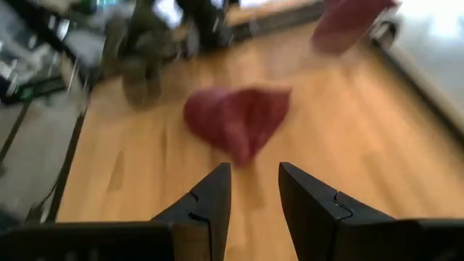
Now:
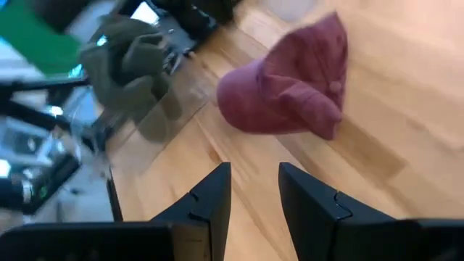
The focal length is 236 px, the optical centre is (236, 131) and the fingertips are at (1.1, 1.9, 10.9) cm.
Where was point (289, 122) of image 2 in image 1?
[221, 143]
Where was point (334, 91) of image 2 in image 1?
[257, 140]
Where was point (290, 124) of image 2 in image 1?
[221, 145]
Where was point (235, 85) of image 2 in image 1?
[203, 99]
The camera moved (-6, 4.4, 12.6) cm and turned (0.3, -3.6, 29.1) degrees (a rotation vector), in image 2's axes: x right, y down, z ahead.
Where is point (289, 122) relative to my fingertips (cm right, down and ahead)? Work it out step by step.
In image 1: (221, 143)
Lens distortion: small
Corrected for the turn = (221, 143) rotated by (-0.3, 3.6, -29.1) degrees = (243, 146)
Disparity in x = 243 - 289 = -46 px
Pixels from centre = 243 - 236 = 7 px
Depth = (focal length * move right - pixels from centre * move ahead) / disparity = (236 * (-6) - 7 * 12.6) / (-46) = (-1416 - 88.2) / (-46) = -1504.2 / (-46) = 32.7 cm
Right of the camera ~ 7.4 cm
Down from the camera ~ -1.1 cm
From the fingertips = (right, down, depth) - fingertips = (7.4, -1.1, 32.7) - (1.1, 1.9, 10.9) = (6.3, -3.0, 21.8) cm
Between the fingers? no
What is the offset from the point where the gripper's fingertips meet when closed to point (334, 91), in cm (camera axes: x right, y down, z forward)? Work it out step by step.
In image 1: (257, 140)
Lens distortion: small
Corrected for the turn = (257, 140) rotated by (-0.3, 3.6, -29.1) degrees = (273, 126)
Disparity in x = 273 - 334 = -61 px
Pixels from centre = 273 - 236 = 37 px
Depth = (focal length * move right - pixels from centre * move ahead) / disparity = (236 * (-6) - 37 * 12.6) / (-61) = (-1416 - 466.2) / (-61) = -1882.2 / (-61) = 30.9 cm
Right of the camera = (x - centre x) * depth / focal length = (334 - 236) * 30.9 / 236 = 12.8 cm
Down from the camera = (y - centre y) * depth / focal length = (91 - 131) * 30.9 / 236 = -5.2 cm
From the fingertips = (right, down, depth) - fingertips = (12.8, -5.2, 30.9) - (1.1, 1.9, 10.9) = (11.7, -7.1, 20.0) cm
Between the fingers? no
